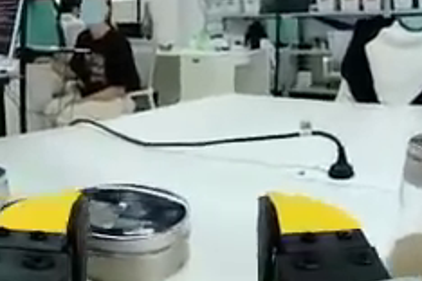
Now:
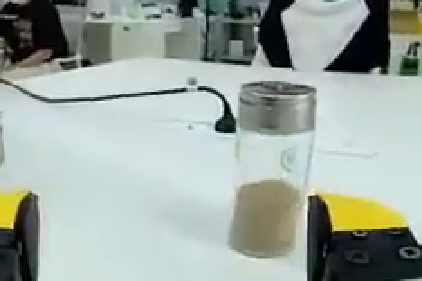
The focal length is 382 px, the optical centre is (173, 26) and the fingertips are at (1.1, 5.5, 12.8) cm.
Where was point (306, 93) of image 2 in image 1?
out of view
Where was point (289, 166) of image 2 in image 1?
out of view
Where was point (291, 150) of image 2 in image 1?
out of view
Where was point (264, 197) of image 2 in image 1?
[416, 251]
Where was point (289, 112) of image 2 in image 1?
out of view
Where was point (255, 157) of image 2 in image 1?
[407, 211]
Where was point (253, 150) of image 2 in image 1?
[408, 204]
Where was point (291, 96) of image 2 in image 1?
out of view
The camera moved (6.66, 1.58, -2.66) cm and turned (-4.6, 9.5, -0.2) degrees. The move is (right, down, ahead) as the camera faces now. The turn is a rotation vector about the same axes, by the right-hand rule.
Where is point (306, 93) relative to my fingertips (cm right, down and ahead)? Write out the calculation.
Match in image 1: out of view, so can't triangulate
Depth ~ 23.4 cm
Right of the camera ~ 8.6 cm
Down from the camera ~ 4.4 cm
Offset = (right, down, depth) - fingertips = (8.6, 4.4, 23.4) - (1.1, 5.5, 12.8) = (7.5, -1.1, 10.6) cm
Would closing now pinch that exact spot? no
